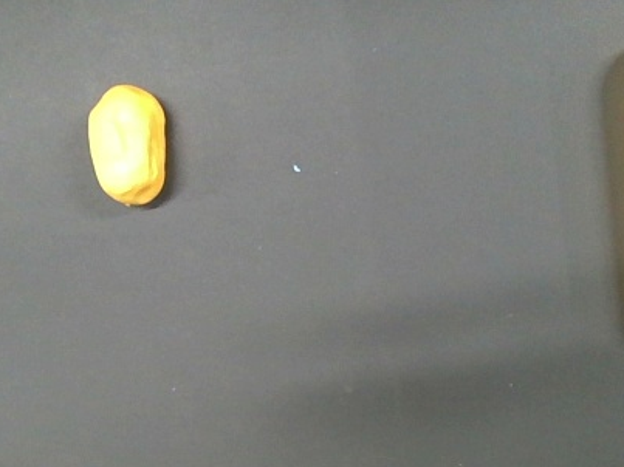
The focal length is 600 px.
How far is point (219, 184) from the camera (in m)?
0.513
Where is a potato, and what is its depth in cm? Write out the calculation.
Location: (126, 147)
Edges: (127, 85), (127, 204)
Size in pixels = 204 - 85 = 119 px
Physical size ≈ 9.2 cm
Depth = focal length · physical size / size in pixels = 600 · 9.2 / 119 = 46.4 cm
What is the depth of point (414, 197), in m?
0.512
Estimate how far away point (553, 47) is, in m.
0.487
